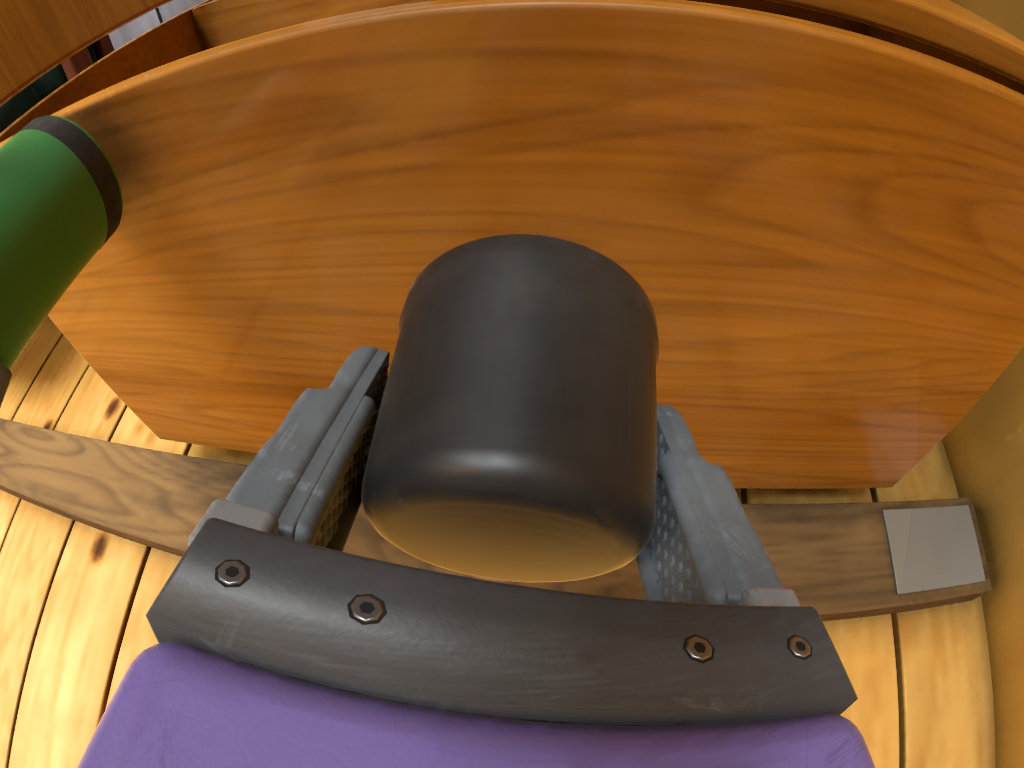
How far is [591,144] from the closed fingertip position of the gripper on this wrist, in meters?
0.108

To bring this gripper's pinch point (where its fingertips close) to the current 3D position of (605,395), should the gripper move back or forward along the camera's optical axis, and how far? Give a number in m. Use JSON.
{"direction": "back", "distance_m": 0.050}

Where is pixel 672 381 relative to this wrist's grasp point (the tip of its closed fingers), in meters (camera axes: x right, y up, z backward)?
(0.092, 0.011, -0.136)

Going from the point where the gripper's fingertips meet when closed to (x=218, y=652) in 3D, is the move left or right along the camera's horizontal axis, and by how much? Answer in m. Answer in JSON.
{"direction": "left", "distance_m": 0.034}

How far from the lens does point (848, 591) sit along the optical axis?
0.338 meters

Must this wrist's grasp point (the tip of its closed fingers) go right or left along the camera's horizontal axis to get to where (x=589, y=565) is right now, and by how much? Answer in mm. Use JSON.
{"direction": "right", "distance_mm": 18}

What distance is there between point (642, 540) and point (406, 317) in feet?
0.262

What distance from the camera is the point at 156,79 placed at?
0.159 metres

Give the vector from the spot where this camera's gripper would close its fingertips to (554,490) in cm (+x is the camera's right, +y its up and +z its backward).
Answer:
(0.7, -0.9, 6.3)

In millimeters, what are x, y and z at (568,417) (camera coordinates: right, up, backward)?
(11, -6, -97)

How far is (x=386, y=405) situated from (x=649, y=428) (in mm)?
59

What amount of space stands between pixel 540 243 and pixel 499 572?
8.4 cm

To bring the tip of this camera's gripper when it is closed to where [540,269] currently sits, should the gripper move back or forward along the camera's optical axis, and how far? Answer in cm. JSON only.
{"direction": "back", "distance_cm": 3.7}

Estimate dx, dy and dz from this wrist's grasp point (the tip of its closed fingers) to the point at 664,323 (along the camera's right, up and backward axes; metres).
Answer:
(0.077, 0.041, -0.099)

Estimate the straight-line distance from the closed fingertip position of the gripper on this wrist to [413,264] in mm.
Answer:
119

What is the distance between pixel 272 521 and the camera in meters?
0.076

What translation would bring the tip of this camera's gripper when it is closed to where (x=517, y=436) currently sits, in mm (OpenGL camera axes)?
(1, 1, 61)

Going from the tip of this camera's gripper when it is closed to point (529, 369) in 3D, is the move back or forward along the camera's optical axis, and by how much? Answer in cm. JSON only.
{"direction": "back", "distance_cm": 5.2}

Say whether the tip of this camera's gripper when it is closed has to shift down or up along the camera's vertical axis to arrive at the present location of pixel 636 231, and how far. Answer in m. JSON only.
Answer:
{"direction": "up", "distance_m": 0.075}

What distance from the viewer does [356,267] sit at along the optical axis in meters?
0.245
